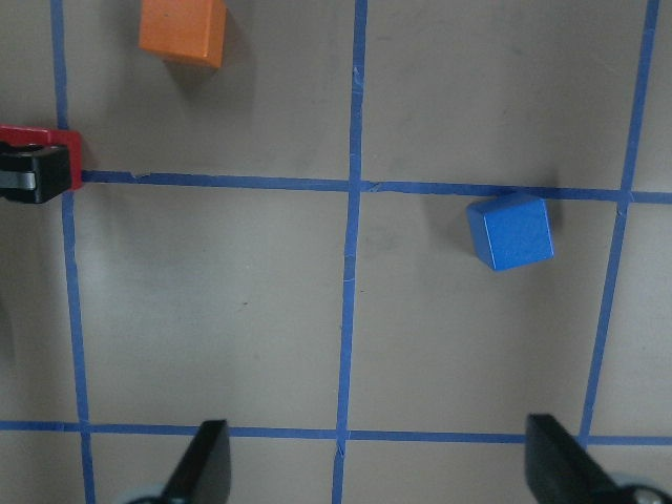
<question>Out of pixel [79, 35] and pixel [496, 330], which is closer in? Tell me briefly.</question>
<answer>That's pixel [79, 35].</answer>
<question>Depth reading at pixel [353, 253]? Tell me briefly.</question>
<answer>Looks like 434 millimeters.</answer>
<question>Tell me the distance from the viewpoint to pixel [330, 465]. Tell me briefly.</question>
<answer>479 millimeters or so.</answer>
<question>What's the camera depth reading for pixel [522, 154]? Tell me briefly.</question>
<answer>The depth is 418 millimeters.</answer>
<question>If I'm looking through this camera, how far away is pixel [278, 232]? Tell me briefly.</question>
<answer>I'd say 429 millimeters.</answer>
